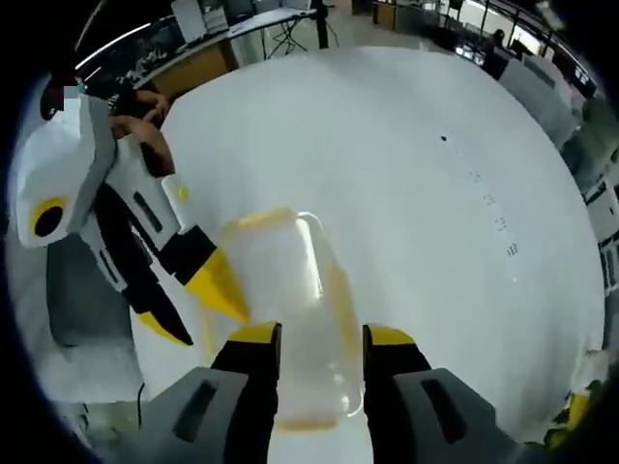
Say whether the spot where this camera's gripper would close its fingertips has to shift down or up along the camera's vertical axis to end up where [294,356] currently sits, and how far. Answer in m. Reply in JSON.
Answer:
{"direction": "down", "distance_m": 0.070}

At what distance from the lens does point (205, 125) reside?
339 mm

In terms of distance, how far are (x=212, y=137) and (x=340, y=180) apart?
0.858 ft

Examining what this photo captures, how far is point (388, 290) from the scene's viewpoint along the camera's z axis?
7.91 inches

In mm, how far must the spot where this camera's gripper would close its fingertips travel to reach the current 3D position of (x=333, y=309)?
75

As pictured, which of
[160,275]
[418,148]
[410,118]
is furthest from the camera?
[410,118]

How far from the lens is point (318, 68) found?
382mm

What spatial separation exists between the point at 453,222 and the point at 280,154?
25.4 cm

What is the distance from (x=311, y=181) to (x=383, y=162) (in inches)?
3.98

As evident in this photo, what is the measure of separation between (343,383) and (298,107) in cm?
41.6

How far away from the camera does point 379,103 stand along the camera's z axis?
307 mm

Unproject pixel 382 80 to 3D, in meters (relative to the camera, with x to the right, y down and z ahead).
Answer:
(0.145, -0.344, 0.342)

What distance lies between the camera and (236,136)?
0.31m

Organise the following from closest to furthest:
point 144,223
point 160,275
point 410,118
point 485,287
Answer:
point 144,223, point 485,287, point 160,275, point 410,118

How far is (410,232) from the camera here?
8.66 inches

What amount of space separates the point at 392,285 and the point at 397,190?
0.385ft

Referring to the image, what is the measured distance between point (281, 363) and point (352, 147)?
28.9 cm

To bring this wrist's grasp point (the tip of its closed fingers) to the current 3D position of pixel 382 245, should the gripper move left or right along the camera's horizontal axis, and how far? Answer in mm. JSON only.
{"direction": "right", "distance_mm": 61}

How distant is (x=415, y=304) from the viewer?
0.19 meters

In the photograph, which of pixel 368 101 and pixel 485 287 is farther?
pixel 368 101

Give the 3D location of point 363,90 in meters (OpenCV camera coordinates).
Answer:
(0.092, -0.291, 0.327)

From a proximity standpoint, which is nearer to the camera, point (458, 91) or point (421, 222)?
point (421, 222)

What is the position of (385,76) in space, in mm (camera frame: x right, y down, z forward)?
(158, -368, 349)

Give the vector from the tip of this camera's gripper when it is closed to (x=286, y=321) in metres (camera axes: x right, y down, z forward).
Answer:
(-0.043, 0.034, 0.072)

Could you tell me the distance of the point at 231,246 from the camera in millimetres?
235

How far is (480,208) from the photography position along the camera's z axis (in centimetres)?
22.1

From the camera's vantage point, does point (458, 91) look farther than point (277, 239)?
Yes
